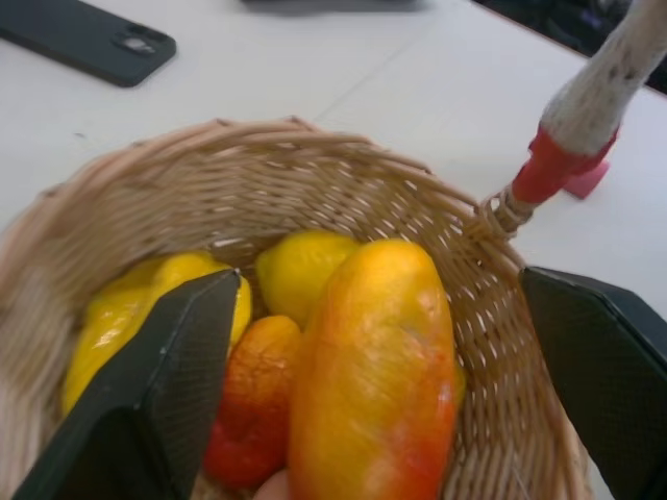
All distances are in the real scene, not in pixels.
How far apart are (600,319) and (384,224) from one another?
5.41 inches

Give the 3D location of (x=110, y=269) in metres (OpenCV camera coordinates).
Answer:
(-0.097, 0.008, 0.180)

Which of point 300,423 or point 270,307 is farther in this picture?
point 270,307

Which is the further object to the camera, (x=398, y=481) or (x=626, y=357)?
(x=398, y=481)

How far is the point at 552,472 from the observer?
0.135 metres

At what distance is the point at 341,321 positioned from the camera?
0.458ft

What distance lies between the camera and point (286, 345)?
17.8cm

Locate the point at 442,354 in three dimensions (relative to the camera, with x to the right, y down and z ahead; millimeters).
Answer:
(38, 35, 140)

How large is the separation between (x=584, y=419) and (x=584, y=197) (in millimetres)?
330

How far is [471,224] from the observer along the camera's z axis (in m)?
0.177

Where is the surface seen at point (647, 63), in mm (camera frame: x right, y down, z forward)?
(76, -45, 97)

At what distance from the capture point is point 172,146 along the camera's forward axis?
161 mm

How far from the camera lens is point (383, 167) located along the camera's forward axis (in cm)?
18.5

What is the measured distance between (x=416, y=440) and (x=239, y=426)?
75mm

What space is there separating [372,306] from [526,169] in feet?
0.232

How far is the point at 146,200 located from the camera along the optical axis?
17.2 cm

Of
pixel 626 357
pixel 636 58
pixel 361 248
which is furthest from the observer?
pixel 361 248

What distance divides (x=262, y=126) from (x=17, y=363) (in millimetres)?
123

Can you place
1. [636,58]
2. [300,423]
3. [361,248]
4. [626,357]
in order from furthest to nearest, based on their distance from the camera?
1. [361,248]
2. [300,423]
3. [636,58]
4. [626,357]

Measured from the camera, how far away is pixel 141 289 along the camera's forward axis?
18.5 centimetres

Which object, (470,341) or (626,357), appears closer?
(626,357)

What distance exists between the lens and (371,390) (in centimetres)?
12.5

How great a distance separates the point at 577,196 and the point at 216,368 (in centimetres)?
36.4
